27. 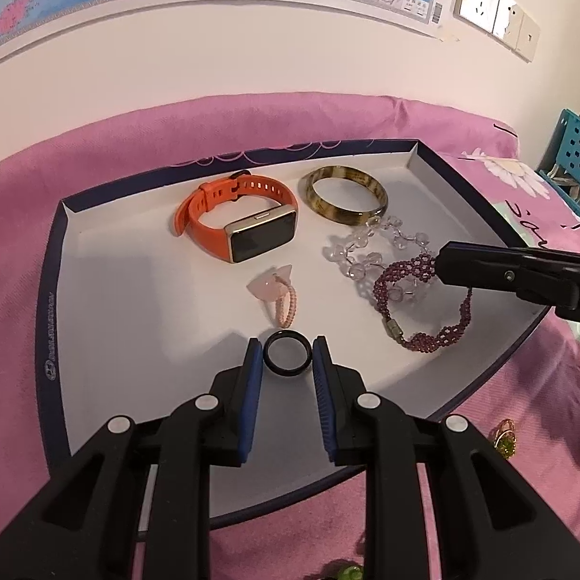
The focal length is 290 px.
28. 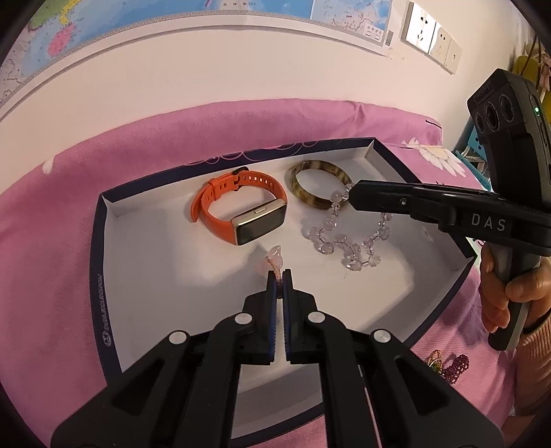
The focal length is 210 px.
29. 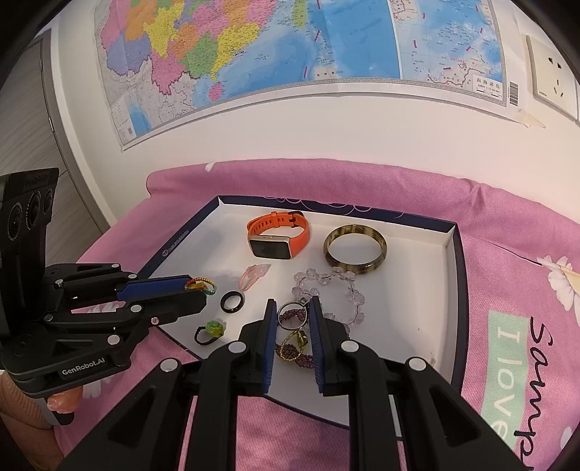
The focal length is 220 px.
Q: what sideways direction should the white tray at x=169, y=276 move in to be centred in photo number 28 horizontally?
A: right
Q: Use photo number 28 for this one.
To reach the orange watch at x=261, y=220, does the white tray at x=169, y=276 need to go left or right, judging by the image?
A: right
